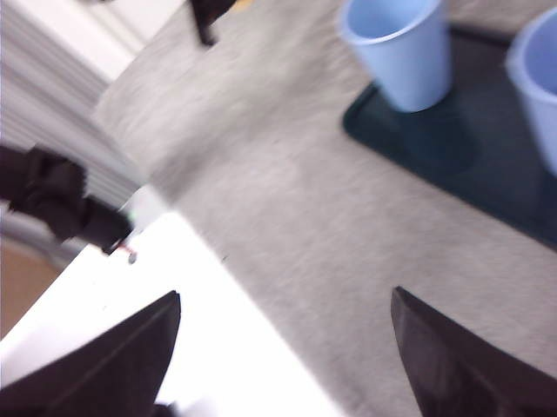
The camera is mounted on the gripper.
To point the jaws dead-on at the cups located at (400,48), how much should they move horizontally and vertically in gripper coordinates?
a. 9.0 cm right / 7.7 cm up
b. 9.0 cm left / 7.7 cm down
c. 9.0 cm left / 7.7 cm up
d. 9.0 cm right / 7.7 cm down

a

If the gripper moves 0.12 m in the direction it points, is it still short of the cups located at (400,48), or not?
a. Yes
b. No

a

